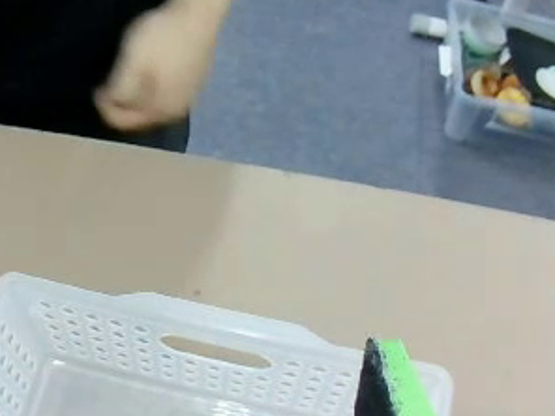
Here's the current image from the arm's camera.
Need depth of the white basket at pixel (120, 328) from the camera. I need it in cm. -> 30.7
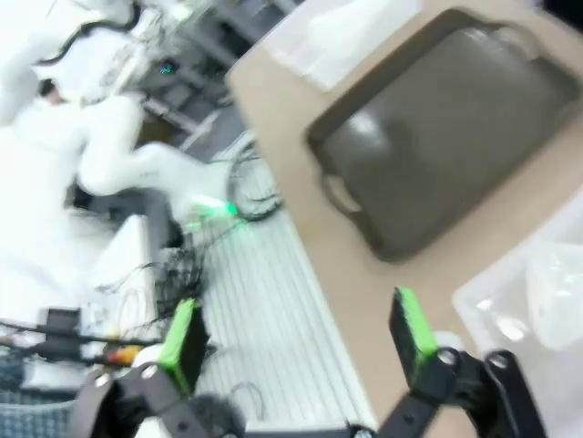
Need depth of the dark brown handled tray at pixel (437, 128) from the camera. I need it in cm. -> 42.3
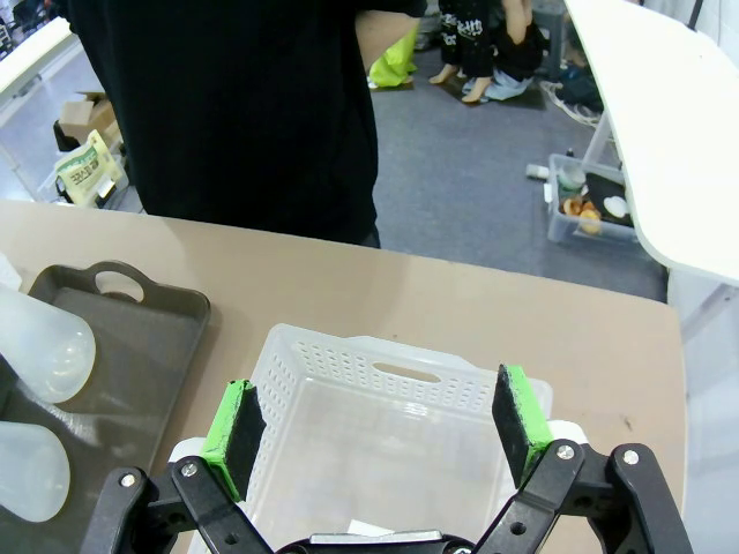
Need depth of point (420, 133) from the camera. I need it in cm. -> 190.9
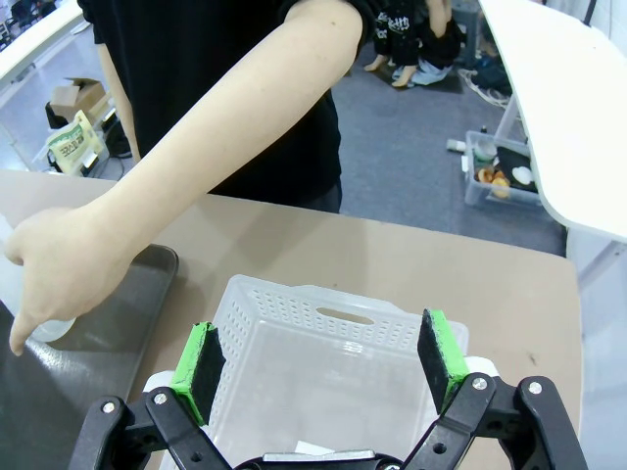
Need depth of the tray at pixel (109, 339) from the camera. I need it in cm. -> 35.4
